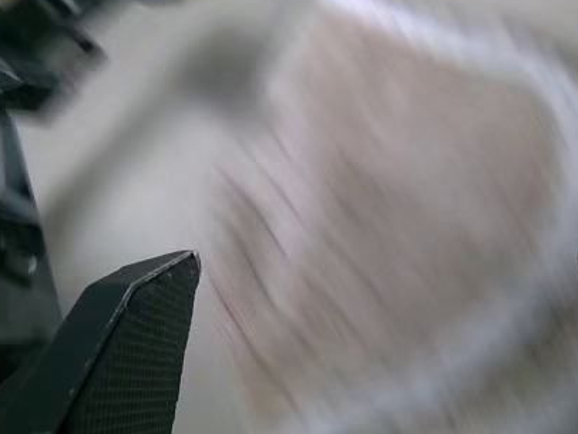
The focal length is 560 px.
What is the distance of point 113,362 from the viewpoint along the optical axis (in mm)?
67

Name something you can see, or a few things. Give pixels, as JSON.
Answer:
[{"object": "towel", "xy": [419, 258]}]

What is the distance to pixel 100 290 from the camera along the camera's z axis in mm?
77

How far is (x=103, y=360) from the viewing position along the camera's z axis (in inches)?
2.57

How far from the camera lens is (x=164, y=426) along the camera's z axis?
83 mm

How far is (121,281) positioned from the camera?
0.078 meters

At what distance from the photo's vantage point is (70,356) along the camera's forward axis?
6.5 centimetres

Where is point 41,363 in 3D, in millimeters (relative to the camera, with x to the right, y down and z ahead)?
(-28, 17, 65)

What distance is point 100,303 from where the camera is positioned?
74 millimetres

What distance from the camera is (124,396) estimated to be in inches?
2.74
